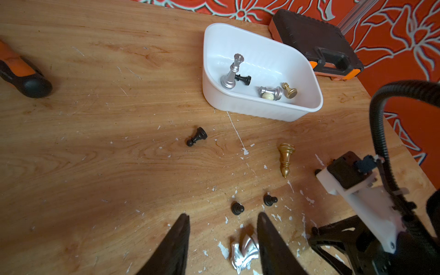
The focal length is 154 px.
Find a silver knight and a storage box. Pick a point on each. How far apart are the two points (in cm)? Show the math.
Silver knight: at (245, 250), depth ~ 19.9 cm
Storage box: at (257, 110), depth ~ 28.5 cm
Offset in the image plane ~ 18.3 cm
Depth offset = 28.5 - 19.9 = 8.6 cm
Total distance = sqrt(offset in the image plane**2 + depth offset**2) = sqrt(18.3**2 + 8.6**2) = 20.2 cm
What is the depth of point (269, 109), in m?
0.277
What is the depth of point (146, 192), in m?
0.201
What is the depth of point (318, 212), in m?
0.273
